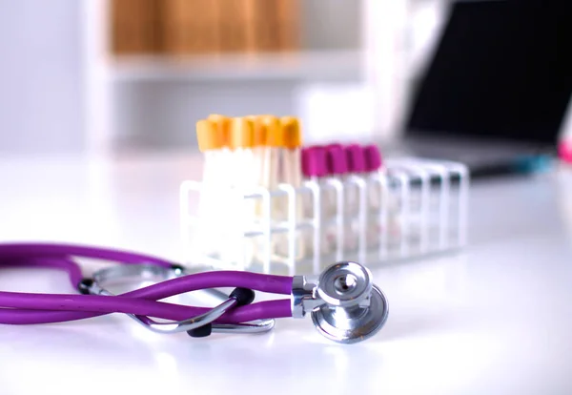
The stethoscope chest piece located at 343,302 is roughly 2.0 inches across.
The 3D distance between the test tube rack located at 320,235 and the stethoscope chest piece located at 343,302 comes to 7.5 inches.
Measured from the camera, the test tube located at 241,188 is 33.5 inches away.
Between the test tube rack located at 320,235 and the white shelf located at 241,68, the one that comes first in depth is the test tube rack.
In actual size, the bigger of the test tube located at 241,188 and the white shelf located at 241,68 is the white shelf.
The width of the test tube located at 241,188 is 0.7 inches.
By my estimate, the stethoscope chest piece located at 343,302 is 27.3 inches from the camera.
